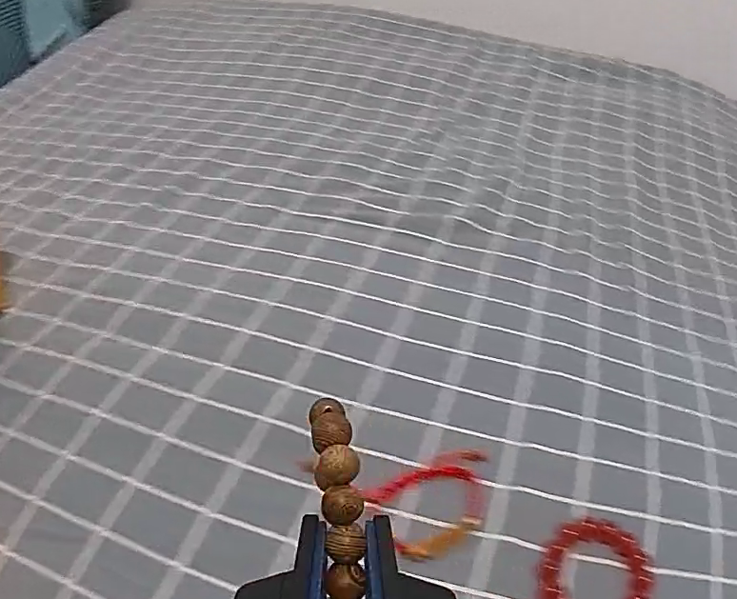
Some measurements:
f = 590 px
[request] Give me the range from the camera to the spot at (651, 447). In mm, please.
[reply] 360 mm
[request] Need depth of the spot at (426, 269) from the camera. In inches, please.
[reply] 19.9 in
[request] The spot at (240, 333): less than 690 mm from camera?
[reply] yes
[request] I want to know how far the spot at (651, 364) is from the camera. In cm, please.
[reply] 43.5 cm
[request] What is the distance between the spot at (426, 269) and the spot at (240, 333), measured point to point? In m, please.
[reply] 0.174 m
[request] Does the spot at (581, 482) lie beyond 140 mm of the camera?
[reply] yes
